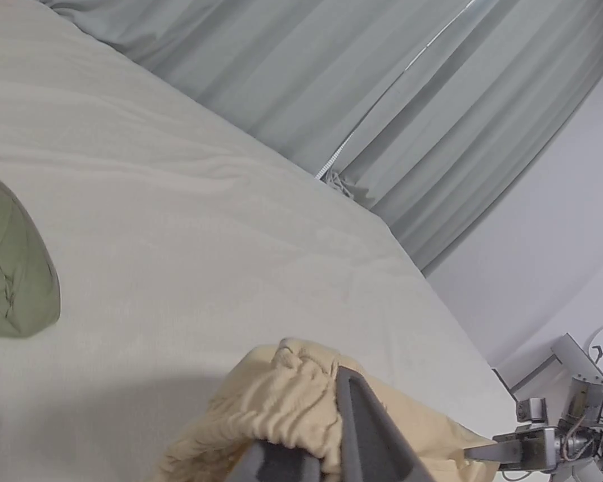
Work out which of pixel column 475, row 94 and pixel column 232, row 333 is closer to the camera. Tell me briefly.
That's pixel column 232, row 333.
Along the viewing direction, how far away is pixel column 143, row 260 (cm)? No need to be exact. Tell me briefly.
The camera is 34 centimeters from pixel column 143, row 260.
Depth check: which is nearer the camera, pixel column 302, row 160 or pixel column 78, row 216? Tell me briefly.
Pixel column 78, row 216 sits closer.
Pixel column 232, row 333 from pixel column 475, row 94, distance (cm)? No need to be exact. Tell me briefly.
~160 centimeters
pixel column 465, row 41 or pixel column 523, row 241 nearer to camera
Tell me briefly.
That would be pixel column 465, row 41.
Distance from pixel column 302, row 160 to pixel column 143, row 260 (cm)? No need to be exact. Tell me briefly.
Straight line: 109 centimeters.
